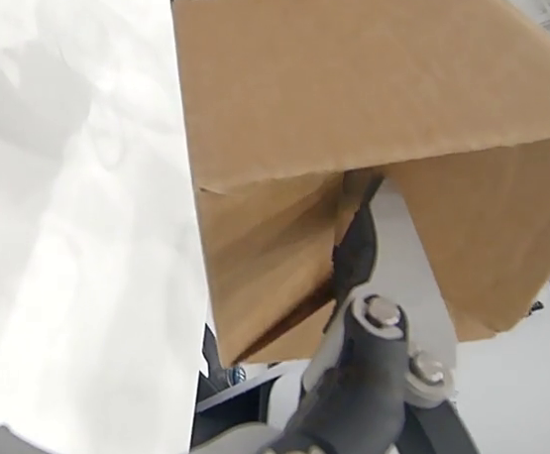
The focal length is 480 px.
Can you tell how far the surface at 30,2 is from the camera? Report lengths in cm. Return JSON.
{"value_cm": 32.4}

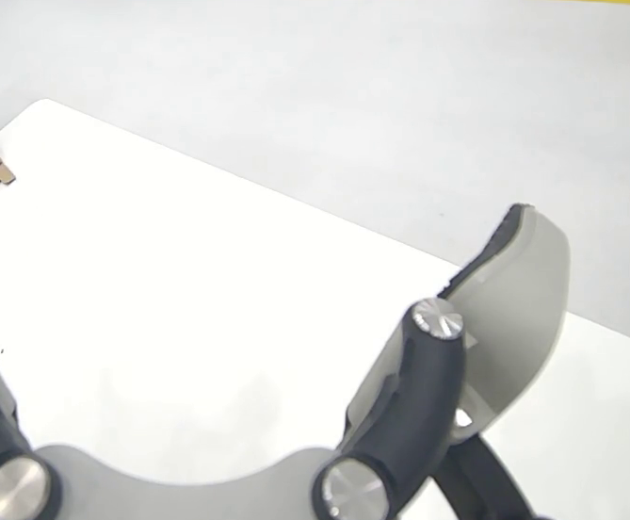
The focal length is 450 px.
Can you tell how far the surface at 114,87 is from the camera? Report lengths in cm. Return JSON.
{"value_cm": 176.8}

